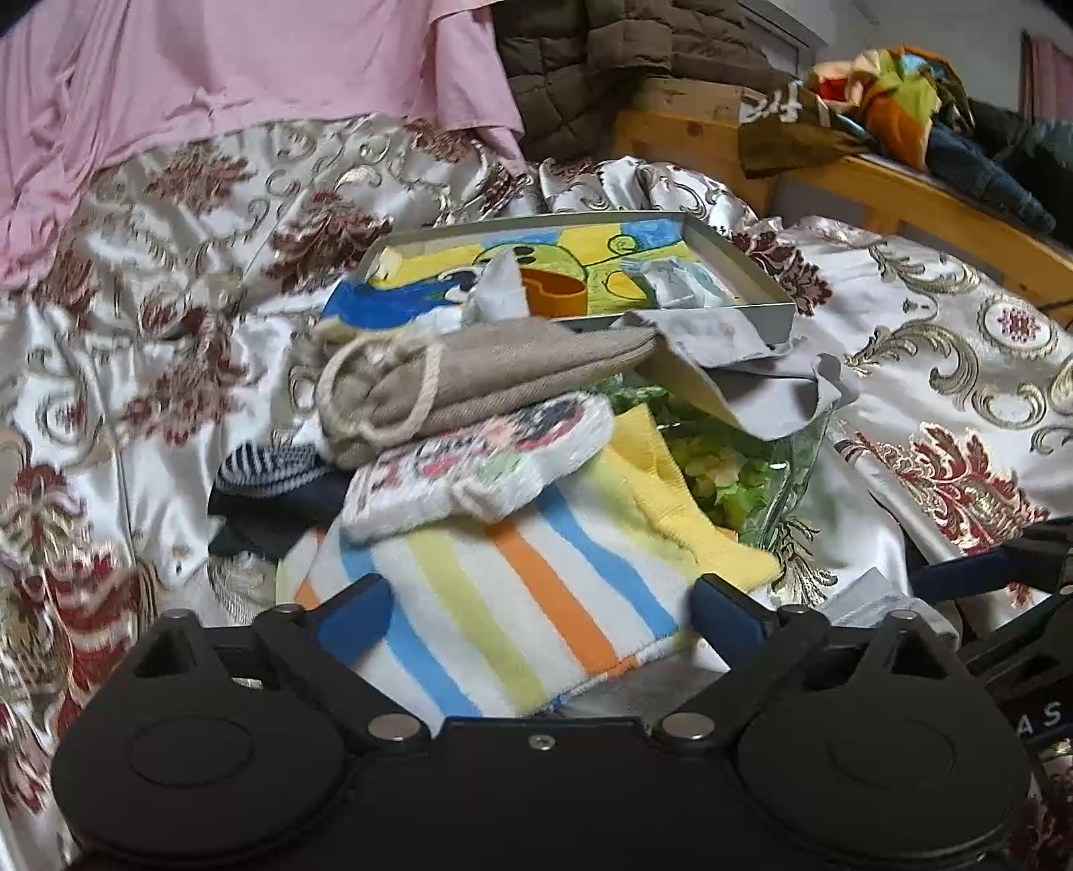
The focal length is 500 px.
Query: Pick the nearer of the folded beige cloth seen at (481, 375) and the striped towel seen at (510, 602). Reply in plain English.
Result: That's the striped towel.
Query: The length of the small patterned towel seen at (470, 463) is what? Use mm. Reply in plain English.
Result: My estimate is 97 mm.
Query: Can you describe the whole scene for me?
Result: A heap of fabric items, including a colourful striped towel and a brownish rolled cloth with a cord loop, sits on a shiny white bedspread with red and gold floral patterns. Behind the heap is a shallow tray with a bright cartoon-like picture inside. Pink fabric, a dark quilted item and a wooden bed frame with clothes draped over it fill the background.
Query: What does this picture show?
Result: A black gripper faces a pile of cloths and other items, with a shallow tray behind it, on a bed with a shiny floral cover.
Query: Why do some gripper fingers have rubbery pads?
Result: Rubbery pads add friction, so objects are less likely to slip out.
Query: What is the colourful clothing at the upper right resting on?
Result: It is resting on a wooden bed frame.
